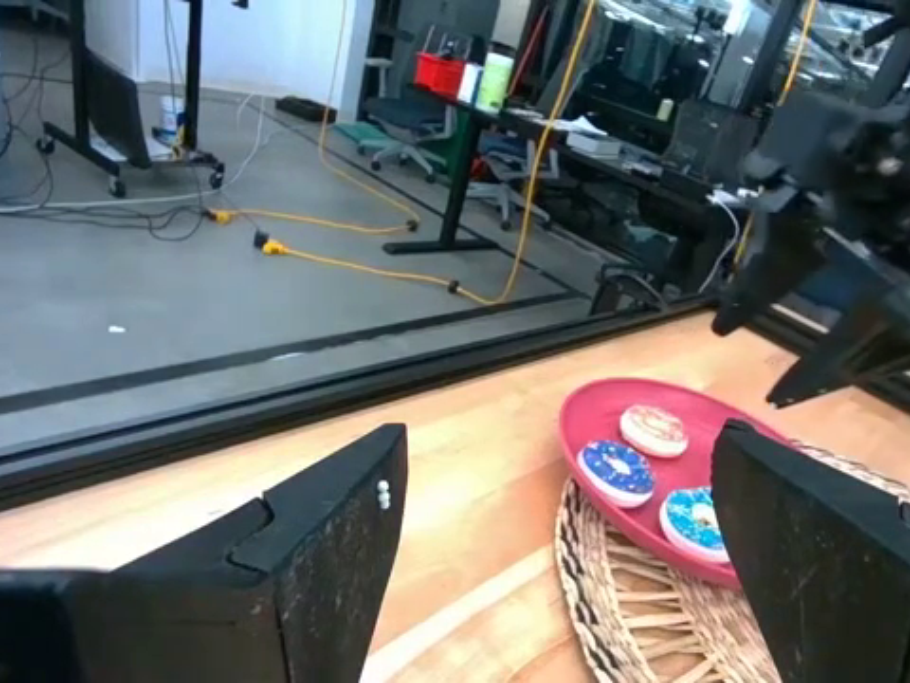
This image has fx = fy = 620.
viewer distance to the red plate near (x=605, y=422) - 44.4 cm
sideways move to the red plate near (x=605, y=422) - right 6.1 cm
